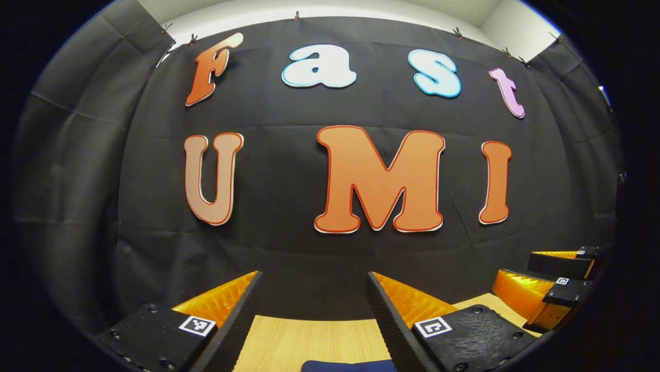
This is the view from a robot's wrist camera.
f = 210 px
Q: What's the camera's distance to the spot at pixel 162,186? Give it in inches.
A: 21.4
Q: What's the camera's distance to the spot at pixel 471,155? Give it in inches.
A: 19.4
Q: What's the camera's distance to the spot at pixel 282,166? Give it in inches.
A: 21.6
